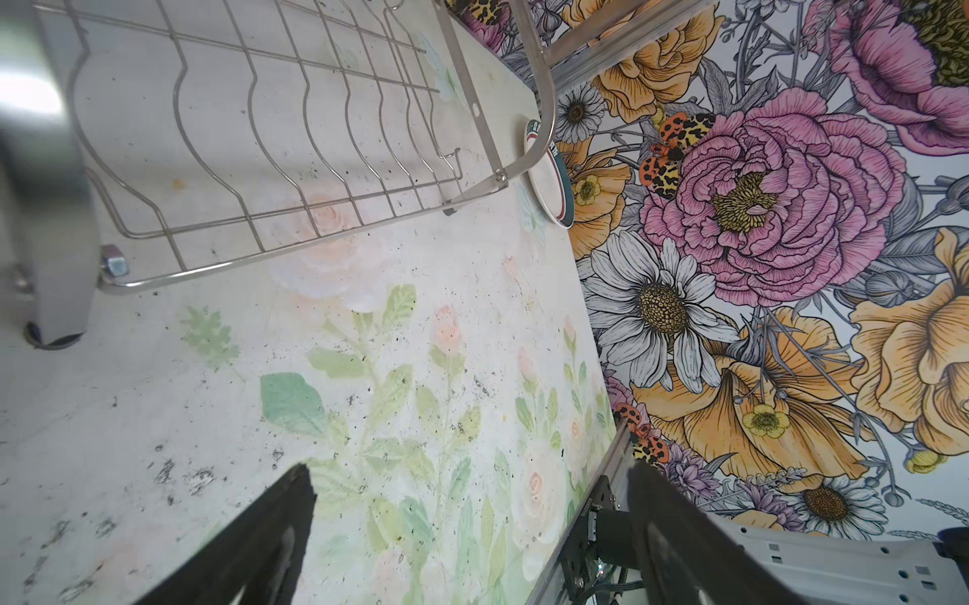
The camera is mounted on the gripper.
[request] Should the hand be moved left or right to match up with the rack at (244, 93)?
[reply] left
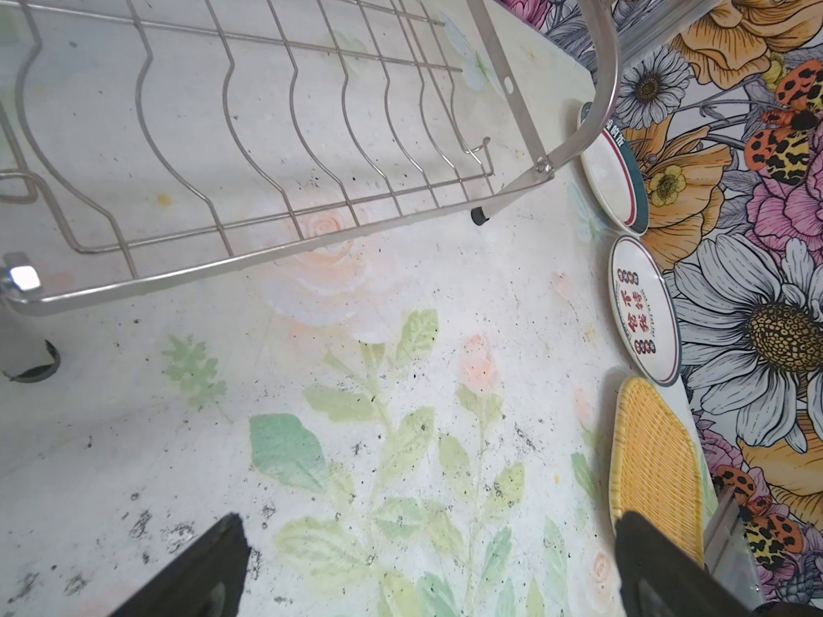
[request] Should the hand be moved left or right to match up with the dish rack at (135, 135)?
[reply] left
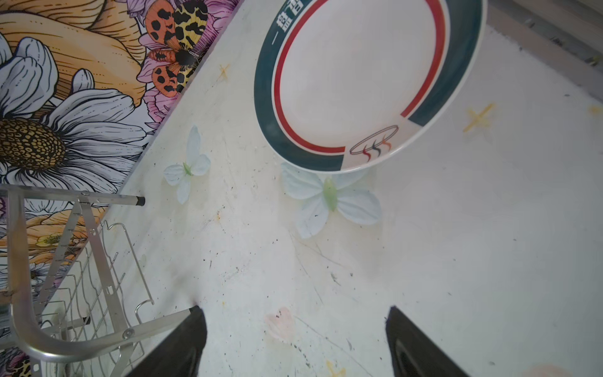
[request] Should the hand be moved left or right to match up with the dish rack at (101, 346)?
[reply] left
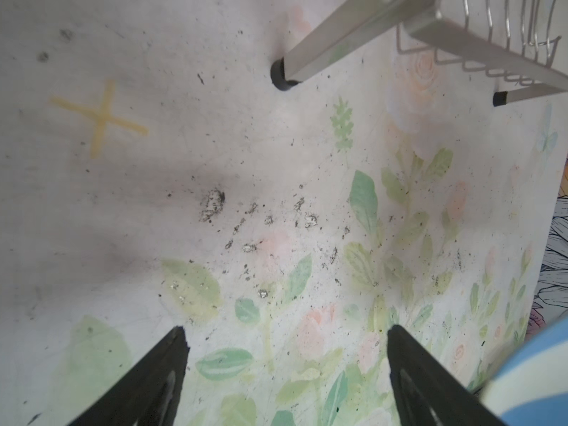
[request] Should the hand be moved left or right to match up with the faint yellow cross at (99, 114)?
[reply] left
